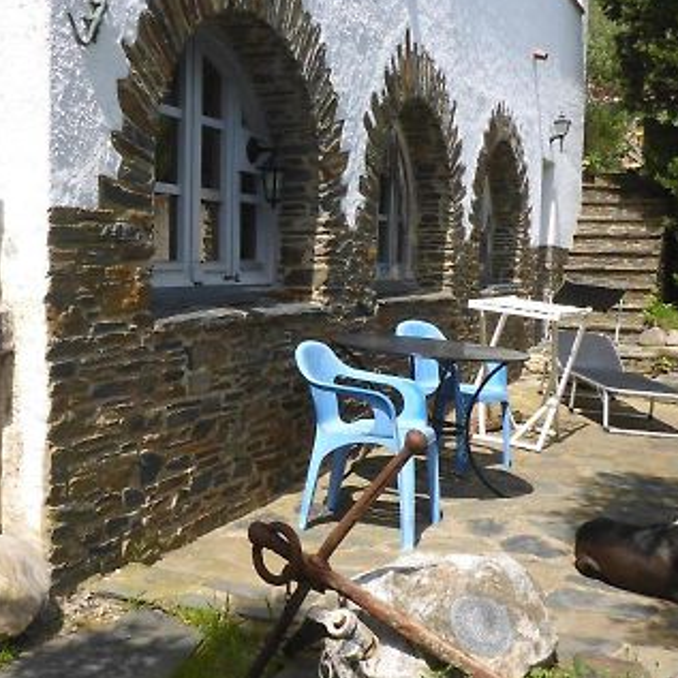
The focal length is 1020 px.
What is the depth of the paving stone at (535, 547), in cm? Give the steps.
Edges: (500, 542), (569, 551)
Physical size ≈ 33.1 cm
Apparent size = √((569 - 500)² + (551 - 542)²) = 70 px
Depth = focal length × physical size / apparent size = 1020 × 33.1 / 70 = 482.3 cm
